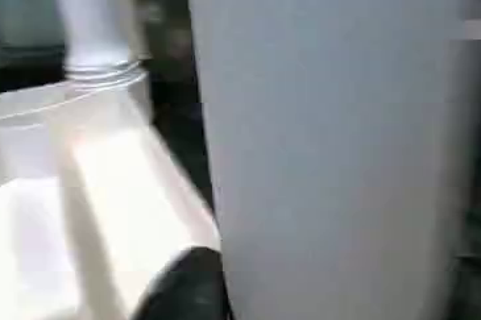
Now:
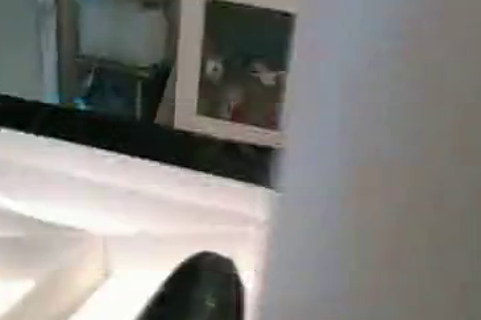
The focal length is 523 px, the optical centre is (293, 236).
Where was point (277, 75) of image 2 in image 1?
hidden
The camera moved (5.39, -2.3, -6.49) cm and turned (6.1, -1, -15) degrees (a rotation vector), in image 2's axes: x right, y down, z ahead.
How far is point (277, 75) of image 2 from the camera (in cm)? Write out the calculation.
Match in image 1: hidden, so can't triangulate
Depth by eye: about 136.4 cm
